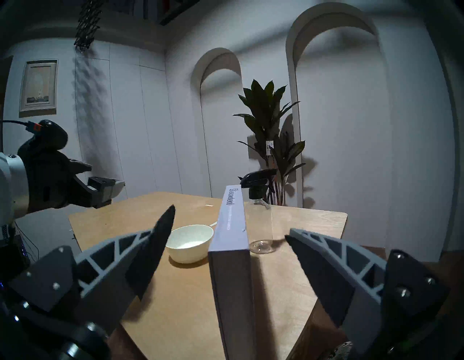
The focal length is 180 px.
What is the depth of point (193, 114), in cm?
227.9
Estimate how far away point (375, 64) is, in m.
1.171
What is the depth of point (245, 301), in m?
0.132
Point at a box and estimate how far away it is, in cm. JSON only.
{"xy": [232, 250], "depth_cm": 12.3}
